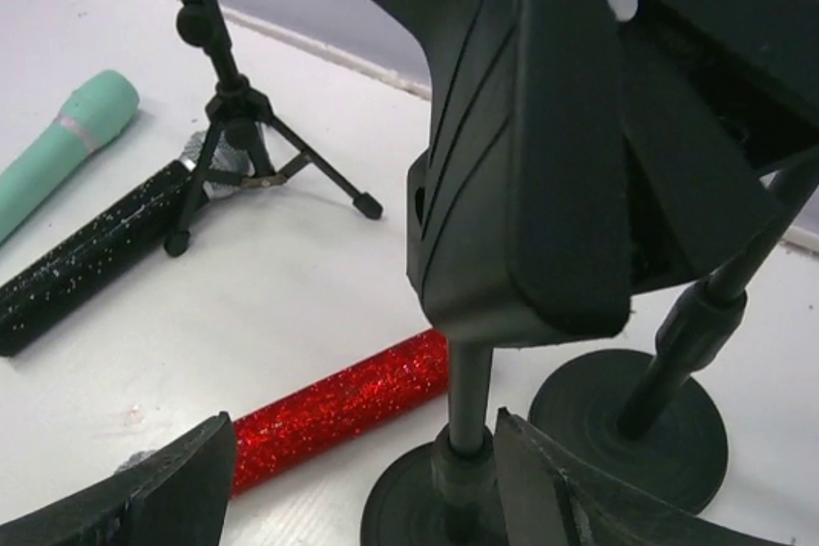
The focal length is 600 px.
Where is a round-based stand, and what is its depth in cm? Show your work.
Position in the image: (678, 462)
Opposite edges: (554, 373), (725, 468)
Size in pixels = √((725 − 554)² + (468 − 373)²) = 196 px
Real size ≈ 10.5 cm
Distance = focal length × real size / size in pixels = 600 × 10.5 / 196 = 32.1 cm
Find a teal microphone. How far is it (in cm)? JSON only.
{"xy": [101, 106], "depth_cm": 49.5}
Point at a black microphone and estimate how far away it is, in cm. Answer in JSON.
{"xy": [37, 298], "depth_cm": 40.7}
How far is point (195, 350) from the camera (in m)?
0.411
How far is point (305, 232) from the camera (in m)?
0.453
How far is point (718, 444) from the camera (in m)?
0.332
